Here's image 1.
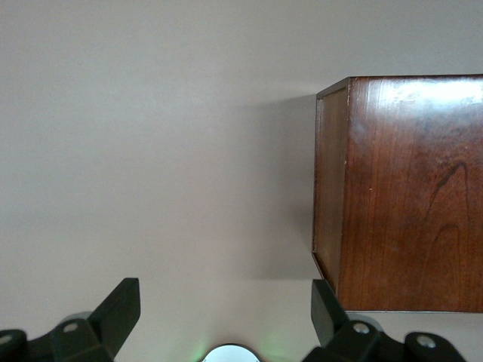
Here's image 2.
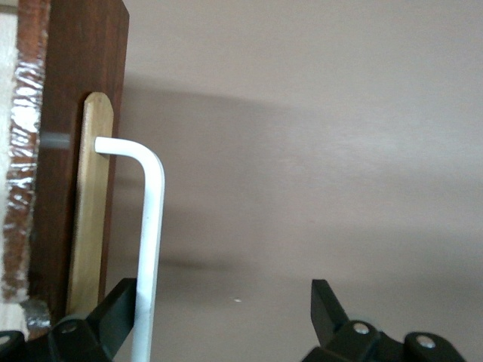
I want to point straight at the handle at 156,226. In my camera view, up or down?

up

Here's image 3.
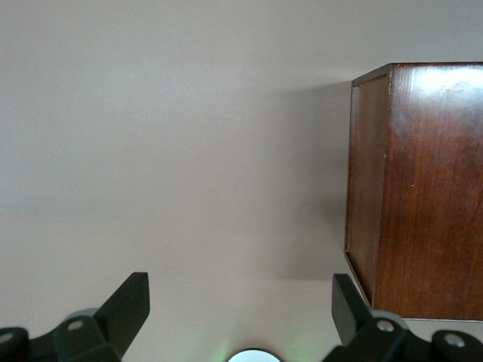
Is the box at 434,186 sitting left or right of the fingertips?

right

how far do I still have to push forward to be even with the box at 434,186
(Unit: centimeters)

23.3 centimeters

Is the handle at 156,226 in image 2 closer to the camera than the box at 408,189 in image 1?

yes

